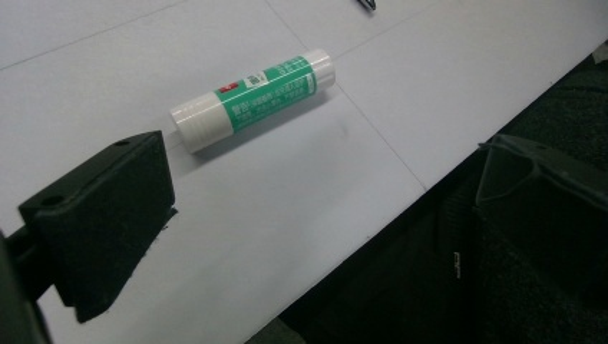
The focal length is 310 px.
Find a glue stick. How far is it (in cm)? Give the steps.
Location: (215, 115)
Endpoints: (181, 131), (330, 62)
Size in the image = sqrt((330 - 181)^2 + (131 - 62)^2) = 164 px
True size ≈ 9.3 cm
Depth = focal length * true size / size in the image = 310 * 9.3 / 164 = 17.6 cm
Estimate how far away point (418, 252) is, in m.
0.240
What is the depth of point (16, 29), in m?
0.184
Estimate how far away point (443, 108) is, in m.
0.217
